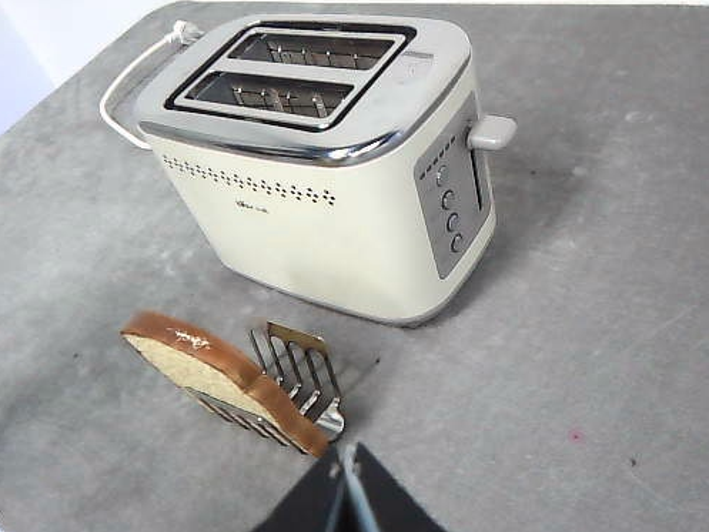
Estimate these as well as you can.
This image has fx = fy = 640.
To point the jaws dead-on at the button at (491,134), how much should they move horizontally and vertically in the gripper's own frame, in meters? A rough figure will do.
Right 0.09 m, up 0.04 m.

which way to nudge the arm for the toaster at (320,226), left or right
Left.

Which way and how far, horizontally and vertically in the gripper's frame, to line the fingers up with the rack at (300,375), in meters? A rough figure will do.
Left 0.04 m, down 0.14 m.

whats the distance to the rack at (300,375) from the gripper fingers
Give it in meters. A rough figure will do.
0.39 m.

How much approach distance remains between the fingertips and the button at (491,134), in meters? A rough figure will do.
0.34 m.

